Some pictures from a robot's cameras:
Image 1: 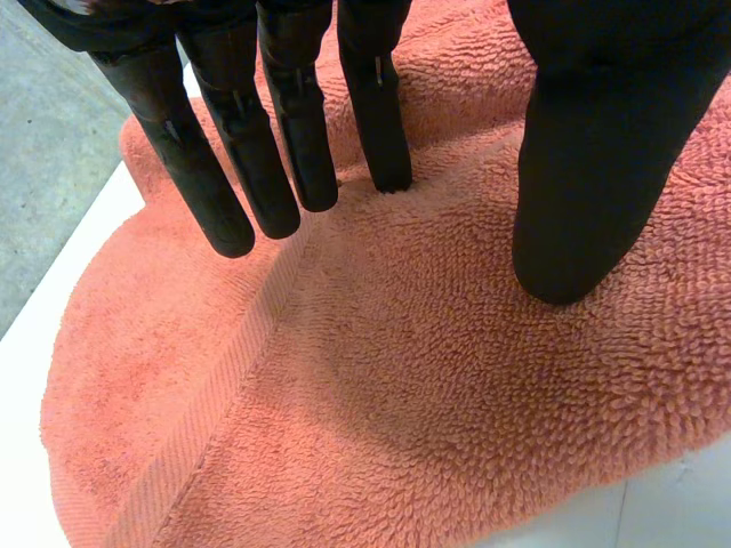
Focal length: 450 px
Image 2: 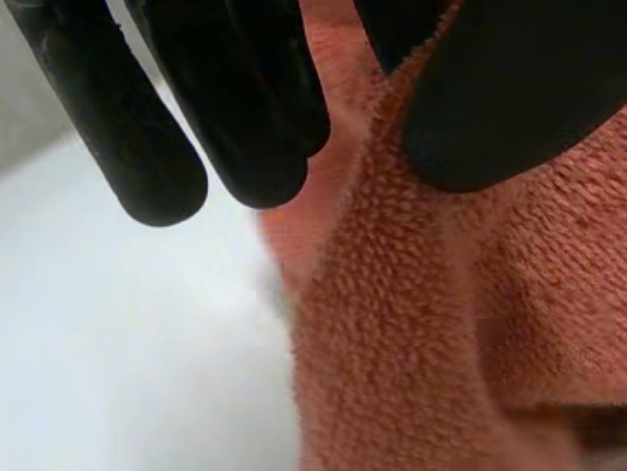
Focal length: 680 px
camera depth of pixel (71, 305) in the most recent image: 50.2 centimeters
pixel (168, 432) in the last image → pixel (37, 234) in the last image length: 26.7 centimeters
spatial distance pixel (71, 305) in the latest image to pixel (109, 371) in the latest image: 8.1 centimeters
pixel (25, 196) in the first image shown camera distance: 45.4 centimeters
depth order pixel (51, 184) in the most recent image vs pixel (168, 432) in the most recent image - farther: pixel (51, 184) in the most recent image
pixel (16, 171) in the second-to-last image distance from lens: 44.8 centimeters
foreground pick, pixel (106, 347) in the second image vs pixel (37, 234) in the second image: pixel (106, 347) in the second image
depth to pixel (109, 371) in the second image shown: 44.5 centimeters
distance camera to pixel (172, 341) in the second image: 44.8 centimeters
